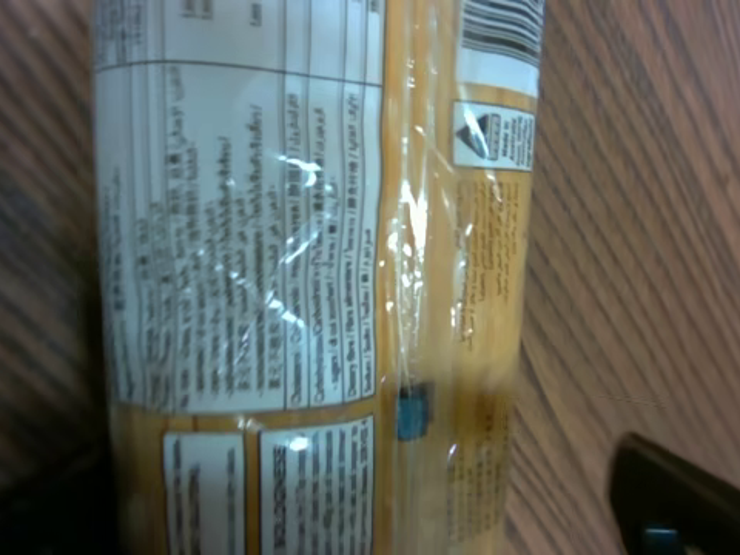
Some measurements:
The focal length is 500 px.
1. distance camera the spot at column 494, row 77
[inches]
3.3 inches
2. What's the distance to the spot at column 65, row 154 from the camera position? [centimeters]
8.7 centimeters
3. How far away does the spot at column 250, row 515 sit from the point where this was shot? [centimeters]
6.6 centimeters
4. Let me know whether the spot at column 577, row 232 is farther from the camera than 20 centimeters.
No
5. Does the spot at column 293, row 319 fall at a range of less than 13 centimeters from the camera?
Yes
